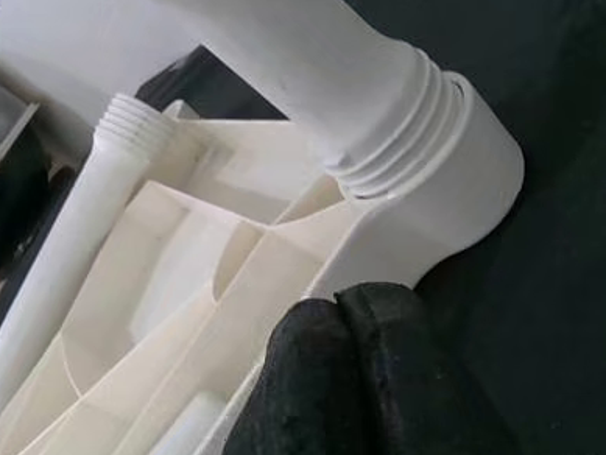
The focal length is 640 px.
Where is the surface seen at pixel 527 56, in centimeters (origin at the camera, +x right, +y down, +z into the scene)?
(9.2, -7.0, 26.2)

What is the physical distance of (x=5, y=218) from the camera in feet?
3.34

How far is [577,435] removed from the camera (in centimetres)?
15.9

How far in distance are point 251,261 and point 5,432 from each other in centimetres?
21.8

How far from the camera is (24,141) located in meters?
1.03

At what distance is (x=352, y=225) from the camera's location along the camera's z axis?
0.20 m

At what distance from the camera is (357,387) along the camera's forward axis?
7.2 cm

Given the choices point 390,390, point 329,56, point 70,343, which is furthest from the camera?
point 70,343

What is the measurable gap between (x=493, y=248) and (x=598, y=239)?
0.116ft

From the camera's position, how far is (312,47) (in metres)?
0.18

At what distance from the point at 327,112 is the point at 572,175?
84mm

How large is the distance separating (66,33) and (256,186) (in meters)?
0.59

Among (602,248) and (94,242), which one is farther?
(94,242)

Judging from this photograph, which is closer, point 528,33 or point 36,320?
point 528,33

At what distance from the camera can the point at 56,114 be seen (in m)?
1.03

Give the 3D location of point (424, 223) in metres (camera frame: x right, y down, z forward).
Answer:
(0.038, -0.001, 0.201)

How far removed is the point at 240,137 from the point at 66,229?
0.13 m

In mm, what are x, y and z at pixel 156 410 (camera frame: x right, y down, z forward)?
(-52, 65, 226)

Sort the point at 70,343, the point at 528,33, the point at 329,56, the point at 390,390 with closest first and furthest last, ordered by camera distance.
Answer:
the point at 390,390
the point at 329,56
the point at 528,33
the point at 70,343

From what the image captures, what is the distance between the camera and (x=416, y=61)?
0.20m

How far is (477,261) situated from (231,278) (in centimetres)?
9.2

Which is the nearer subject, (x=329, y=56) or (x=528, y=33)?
(x=329, y=56)

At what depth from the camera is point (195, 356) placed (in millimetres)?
228
